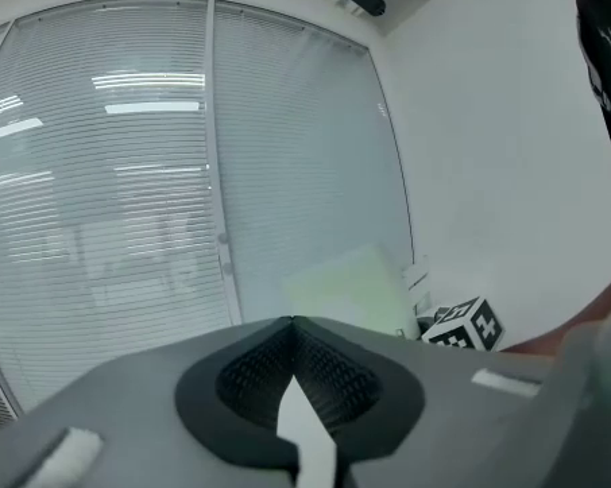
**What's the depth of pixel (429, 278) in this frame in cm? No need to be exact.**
Pixel (429, 278) sits about 122 centimetres away.

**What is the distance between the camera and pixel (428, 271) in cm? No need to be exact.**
122 centimetres or so.

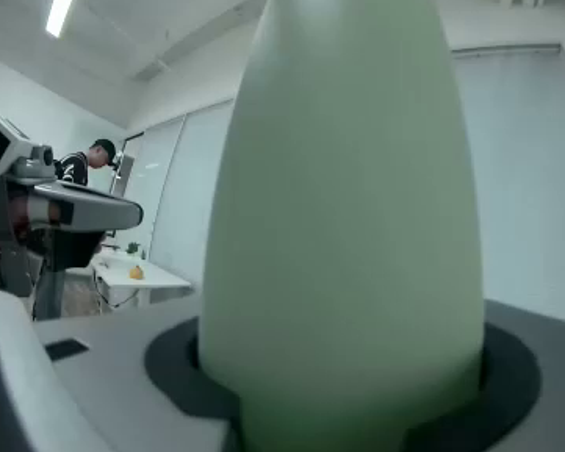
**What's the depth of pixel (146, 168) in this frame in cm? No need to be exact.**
Pixel (146, 168) sits about 283 centimetres away.

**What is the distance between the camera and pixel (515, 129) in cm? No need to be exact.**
71 centimetres or so.

